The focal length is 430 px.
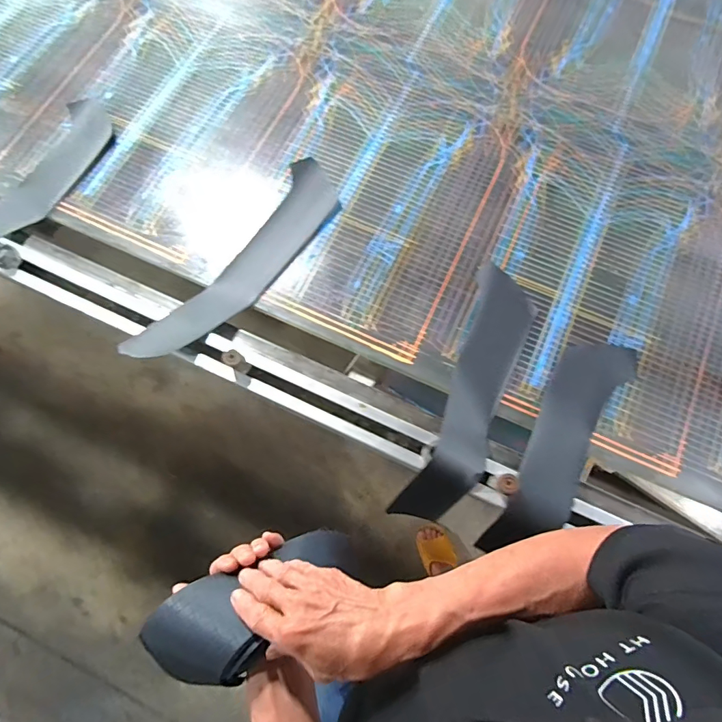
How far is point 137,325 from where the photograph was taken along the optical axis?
612mm

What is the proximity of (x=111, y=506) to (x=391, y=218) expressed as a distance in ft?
3.71

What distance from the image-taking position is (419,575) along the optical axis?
114.5 cm

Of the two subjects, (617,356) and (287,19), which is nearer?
(617,356)

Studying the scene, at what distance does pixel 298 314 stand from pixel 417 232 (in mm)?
227

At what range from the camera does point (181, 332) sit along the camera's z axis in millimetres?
606

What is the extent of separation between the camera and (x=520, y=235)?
2.220ft

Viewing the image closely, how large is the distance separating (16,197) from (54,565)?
0.99 meters

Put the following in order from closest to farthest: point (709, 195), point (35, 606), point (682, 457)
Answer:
1. point (682, 457)
2. point (709, 195)
3. point (35, 606)

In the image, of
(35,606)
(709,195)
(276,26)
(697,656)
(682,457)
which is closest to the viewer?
(697,656)

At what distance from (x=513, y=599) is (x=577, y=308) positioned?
1.466ft

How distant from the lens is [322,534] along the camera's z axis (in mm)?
494

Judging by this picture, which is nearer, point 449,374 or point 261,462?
point 449,374

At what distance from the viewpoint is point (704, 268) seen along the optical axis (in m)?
0.64

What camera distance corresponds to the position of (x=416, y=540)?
1166 millimetres

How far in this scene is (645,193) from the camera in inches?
27.20

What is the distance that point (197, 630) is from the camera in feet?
1.25

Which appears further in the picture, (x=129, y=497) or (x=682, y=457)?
(x=129, y=497)

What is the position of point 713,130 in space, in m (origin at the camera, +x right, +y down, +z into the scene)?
(0.591, -0.385, 0.726)

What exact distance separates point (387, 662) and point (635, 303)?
58.5cm

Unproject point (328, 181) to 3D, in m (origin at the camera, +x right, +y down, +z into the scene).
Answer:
(-0.052, -0.288, 0.712)

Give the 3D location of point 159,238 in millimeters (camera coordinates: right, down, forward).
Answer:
(-310, -189, 687)

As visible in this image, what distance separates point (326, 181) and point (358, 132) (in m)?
0.11
